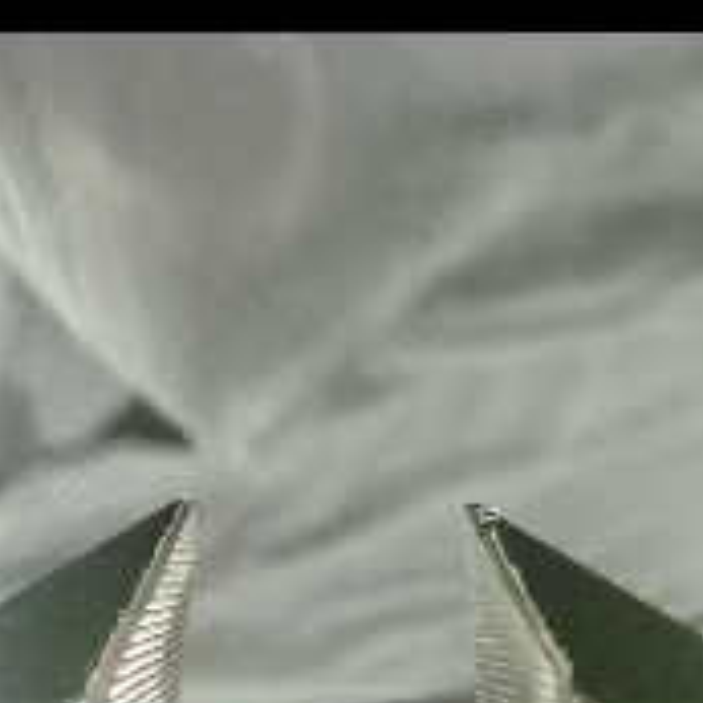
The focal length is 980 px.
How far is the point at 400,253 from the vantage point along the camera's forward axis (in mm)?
207

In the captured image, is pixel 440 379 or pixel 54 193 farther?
pixel 440 379

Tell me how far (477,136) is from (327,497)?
0.368ft

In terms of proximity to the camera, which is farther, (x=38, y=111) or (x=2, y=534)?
(x=2, y=534)

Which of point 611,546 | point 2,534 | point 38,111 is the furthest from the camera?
point 611,546

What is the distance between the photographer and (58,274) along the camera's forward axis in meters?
0.187

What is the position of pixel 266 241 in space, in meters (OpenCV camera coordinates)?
(-0.017, -0.022, 0.195)

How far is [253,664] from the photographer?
312 millimetres

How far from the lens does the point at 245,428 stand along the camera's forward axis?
0.233m

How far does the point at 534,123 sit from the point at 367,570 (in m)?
0.153

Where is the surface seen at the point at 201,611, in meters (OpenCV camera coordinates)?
(-0.044, 0.076, 0.281)

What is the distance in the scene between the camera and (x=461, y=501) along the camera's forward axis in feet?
0.921

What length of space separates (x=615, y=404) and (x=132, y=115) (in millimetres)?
159

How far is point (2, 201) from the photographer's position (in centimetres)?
17.2

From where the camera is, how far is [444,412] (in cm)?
25.1

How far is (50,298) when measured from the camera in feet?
0.626

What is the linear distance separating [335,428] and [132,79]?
0.107m

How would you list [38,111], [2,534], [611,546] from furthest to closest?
[611,546]
[2,534]
[38,111]

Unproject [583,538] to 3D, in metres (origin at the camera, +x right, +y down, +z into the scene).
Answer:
(0.076, 0.061, 0.317)

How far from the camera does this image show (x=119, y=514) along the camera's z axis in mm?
242

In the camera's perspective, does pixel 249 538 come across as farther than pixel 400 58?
Yes

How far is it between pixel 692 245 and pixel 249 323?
0.105 metres

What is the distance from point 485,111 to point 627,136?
34mm
